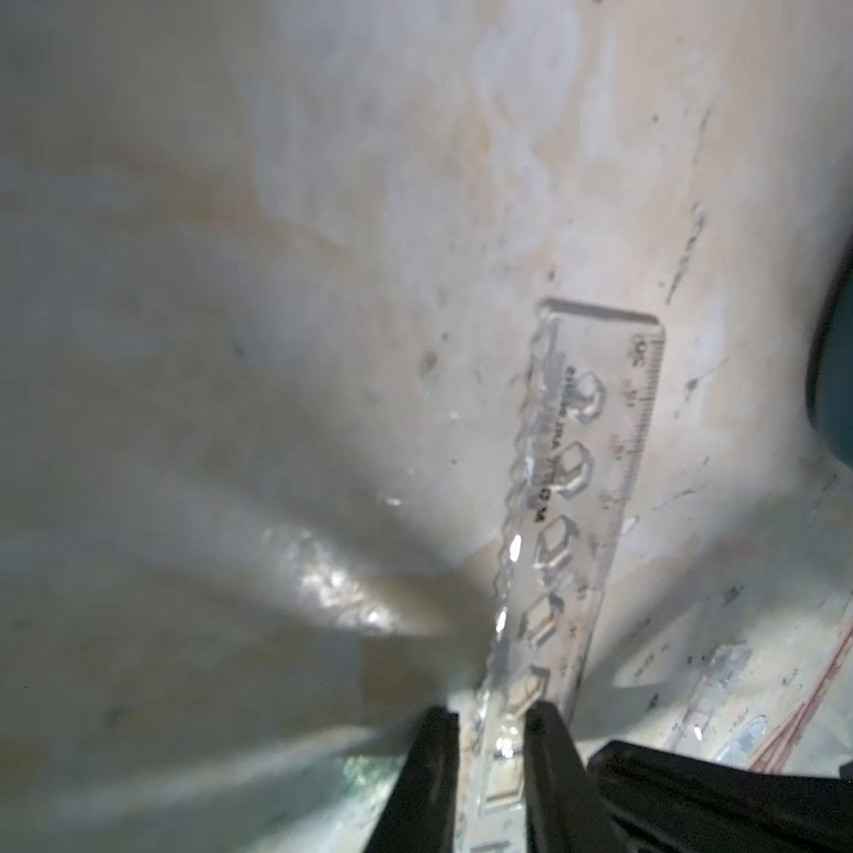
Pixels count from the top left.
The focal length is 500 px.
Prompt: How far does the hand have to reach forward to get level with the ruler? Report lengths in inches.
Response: approximately 0.7 inches

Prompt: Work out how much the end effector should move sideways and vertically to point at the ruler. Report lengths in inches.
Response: right 0.6 inches; up 2.5 inches

